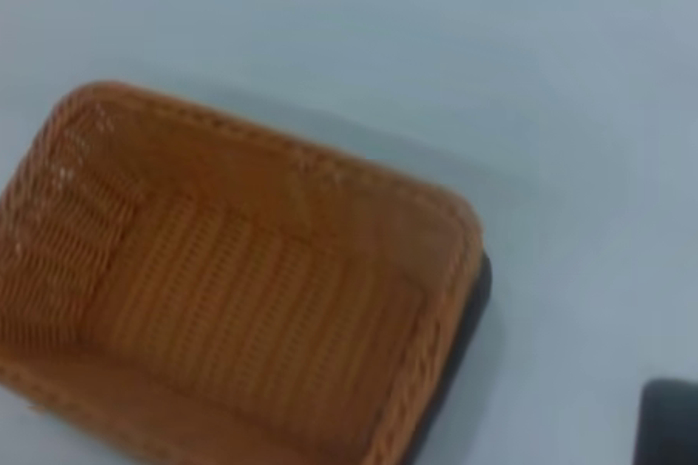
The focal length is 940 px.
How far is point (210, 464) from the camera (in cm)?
49.5
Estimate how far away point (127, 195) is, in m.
0.668
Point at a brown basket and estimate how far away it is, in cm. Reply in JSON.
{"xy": [220, 291], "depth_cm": 62.9}
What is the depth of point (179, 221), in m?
0.661
